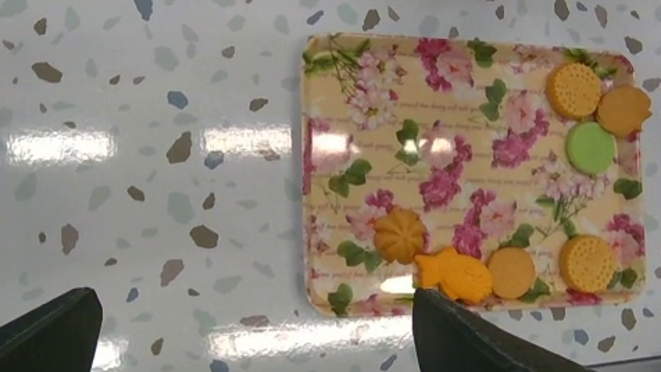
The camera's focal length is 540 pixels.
**Question:** my fingertips and the orange cookie at pixel <572, 85>, less than 30 in apart?
**Answer:** yes

**Question:** Does the tray at pixel <443, 128> lie on the left-hand or right-hand side of the gripper?
**Answer:** right

**Question:** gripper pushed 4 in where it points... still short of the tray at pixel <443, 128>?
**Answer:** yes

